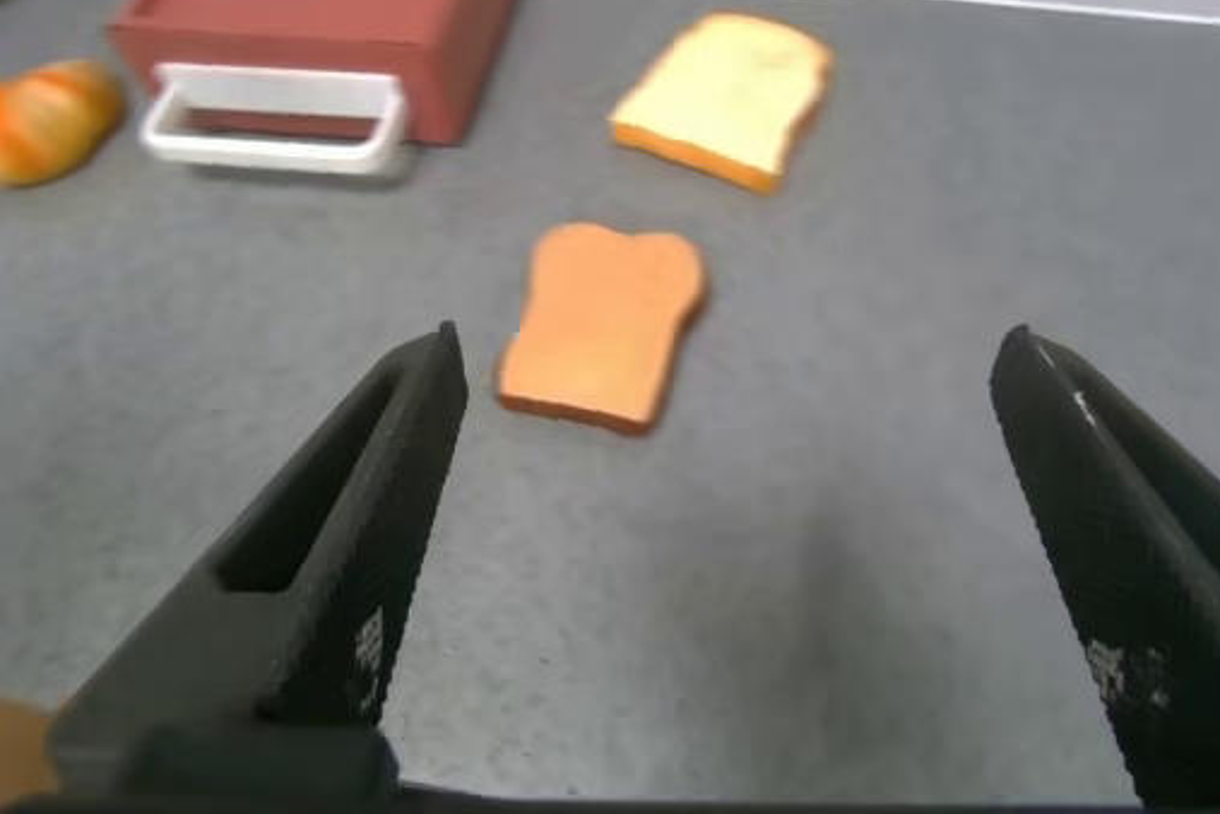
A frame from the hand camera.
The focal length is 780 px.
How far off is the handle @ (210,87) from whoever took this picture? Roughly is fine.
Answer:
About 0.47 m
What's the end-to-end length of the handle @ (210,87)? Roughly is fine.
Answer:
About 0.15 m
